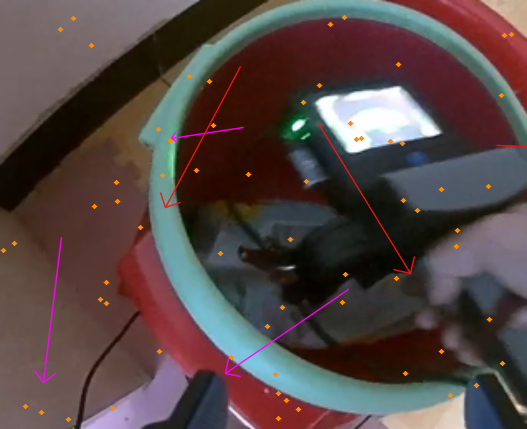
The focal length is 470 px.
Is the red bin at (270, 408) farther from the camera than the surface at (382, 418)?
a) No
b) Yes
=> a) No
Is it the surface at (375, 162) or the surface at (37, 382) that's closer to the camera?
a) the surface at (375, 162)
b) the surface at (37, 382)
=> a) the surface at (375, 162)
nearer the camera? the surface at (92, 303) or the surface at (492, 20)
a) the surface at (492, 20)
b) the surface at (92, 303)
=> a) the surface at (492, 20)
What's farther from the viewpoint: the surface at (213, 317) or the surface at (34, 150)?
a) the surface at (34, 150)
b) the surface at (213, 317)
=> a) the surface at (34, 150)
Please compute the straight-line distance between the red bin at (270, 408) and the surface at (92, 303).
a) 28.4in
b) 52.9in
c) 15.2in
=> c) 15.2in
